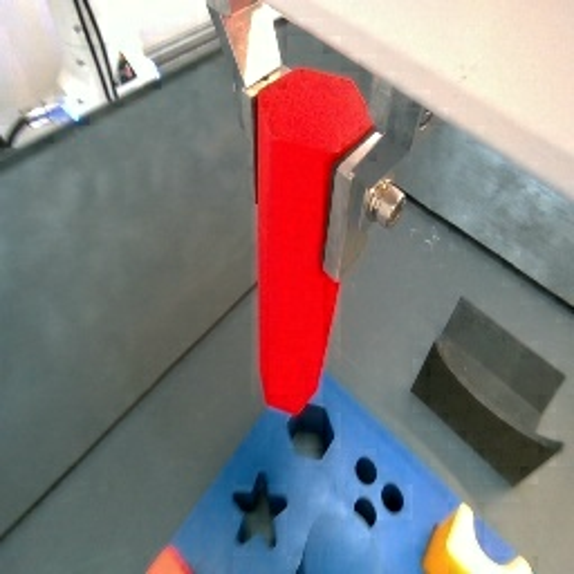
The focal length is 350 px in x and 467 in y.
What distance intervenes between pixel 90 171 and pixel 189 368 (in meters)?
0.19

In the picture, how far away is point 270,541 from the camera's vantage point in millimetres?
316

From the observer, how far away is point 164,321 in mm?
396

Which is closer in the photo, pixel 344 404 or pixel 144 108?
pixel 344 404

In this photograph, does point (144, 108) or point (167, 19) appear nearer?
point (144, 108)

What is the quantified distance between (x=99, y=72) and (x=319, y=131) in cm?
48.3

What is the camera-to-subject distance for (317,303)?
16.7cm

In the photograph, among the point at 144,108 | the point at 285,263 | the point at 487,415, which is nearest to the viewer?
the point at 285,263

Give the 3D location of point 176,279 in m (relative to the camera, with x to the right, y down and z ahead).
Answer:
(-0.120, -0.009, 0.403)

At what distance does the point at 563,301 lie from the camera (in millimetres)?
462

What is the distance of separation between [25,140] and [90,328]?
1.192ft

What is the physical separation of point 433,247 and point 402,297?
0.10 m

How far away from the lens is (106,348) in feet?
1.19

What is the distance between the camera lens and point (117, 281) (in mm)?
368

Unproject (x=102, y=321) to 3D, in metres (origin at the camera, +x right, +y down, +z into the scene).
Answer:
(-0.183, 0.025, 0.359)

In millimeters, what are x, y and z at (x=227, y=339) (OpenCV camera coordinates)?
(-64, 46, 427)

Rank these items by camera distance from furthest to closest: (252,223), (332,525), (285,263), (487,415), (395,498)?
(252,223) > (487,415) > (395,498) > (332,525) > (285,263)

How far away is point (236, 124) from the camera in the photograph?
0.45m

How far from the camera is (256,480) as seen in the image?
1.001 ft

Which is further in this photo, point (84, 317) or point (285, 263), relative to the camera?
point (84, 317)

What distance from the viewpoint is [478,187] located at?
51.1cm

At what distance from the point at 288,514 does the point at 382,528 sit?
7.7 cm

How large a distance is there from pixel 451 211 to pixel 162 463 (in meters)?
0.47
